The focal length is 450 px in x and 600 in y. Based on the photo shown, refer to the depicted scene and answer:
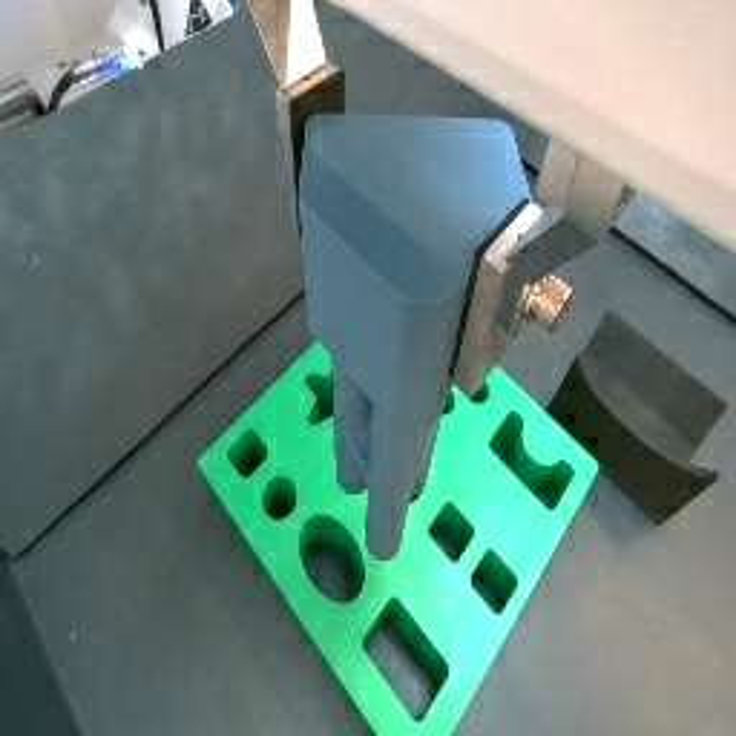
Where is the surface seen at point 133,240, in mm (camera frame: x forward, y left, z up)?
(345, 174, 76)

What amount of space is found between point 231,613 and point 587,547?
29.4cm

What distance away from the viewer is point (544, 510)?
1.104ft

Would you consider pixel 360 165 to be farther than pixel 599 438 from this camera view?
No

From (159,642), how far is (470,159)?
1.107 ft

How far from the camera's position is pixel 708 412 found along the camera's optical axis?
40.3cm

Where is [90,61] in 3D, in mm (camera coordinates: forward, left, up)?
(599, 361, 312)

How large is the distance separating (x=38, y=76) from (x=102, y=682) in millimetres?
603

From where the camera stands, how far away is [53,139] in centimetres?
28.7

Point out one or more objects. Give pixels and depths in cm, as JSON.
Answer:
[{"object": "bin walls", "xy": [145, 245], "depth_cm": 35.2}]

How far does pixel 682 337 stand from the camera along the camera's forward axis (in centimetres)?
47.6

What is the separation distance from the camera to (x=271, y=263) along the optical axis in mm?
447

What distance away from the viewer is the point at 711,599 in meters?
0.361

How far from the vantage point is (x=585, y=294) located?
498mm

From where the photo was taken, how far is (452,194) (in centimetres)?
12.9

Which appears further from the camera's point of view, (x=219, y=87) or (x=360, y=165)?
(x=219, y=87)

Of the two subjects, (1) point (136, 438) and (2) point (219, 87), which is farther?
(1) point (136, 438)

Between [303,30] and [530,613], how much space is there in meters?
0.346
